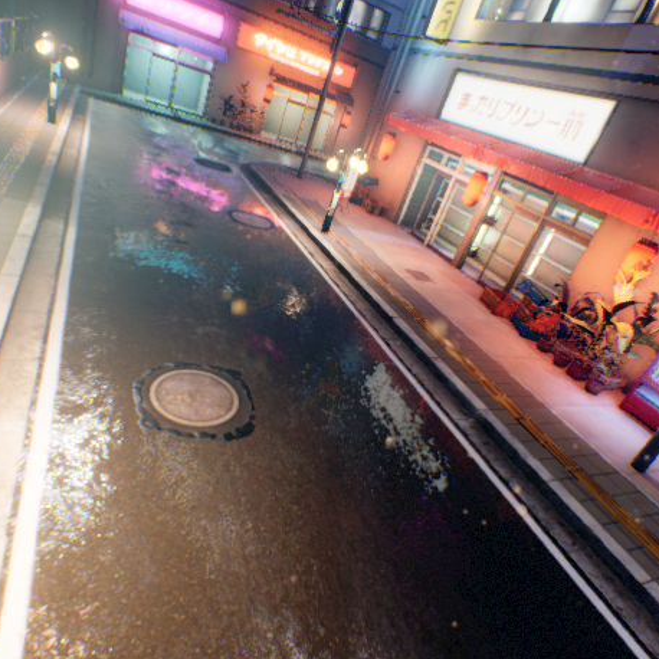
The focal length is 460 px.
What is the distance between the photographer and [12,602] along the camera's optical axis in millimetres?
3157

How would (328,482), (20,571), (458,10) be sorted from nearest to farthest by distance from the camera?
(20,571)
(328,482)
(458,10)

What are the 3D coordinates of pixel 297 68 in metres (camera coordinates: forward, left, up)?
(25.54, 1.84, 14.76)

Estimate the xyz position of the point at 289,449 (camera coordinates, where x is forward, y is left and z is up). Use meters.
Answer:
(5.31, 0.46, -1.37)

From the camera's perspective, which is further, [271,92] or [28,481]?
[271,92]

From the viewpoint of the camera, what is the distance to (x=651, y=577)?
16.9ft

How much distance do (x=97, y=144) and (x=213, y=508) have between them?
13.9m

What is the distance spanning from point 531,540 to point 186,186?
12.3m

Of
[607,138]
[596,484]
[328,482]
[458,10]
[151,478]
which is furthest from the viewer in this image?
[458,10]

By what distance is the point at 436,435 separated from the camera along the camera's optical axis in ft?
21.4

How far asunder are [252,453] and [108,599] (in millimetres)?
1947

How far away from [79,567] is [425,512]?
133 inches

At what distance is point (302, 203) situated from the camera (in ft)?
50.1

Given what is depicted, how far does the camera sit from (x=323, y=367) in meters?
7.10

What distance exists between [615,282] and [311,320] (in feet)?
20.1

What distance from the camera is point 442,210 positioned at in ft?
49.6

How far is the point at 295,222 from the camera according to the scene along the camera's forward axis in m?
13.6

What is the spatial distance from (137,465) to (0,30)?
49.4 feet

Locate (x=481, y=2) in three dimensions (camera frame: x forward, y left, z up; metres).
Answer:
(14.01, -4.69, 10.14)

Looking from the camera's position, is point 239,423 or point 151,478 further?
point 239,423

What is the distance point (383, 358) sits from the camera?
800 centimetres

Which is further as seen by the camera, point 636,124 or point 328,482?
point 636,124

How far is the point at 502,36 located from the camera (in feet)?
43.0
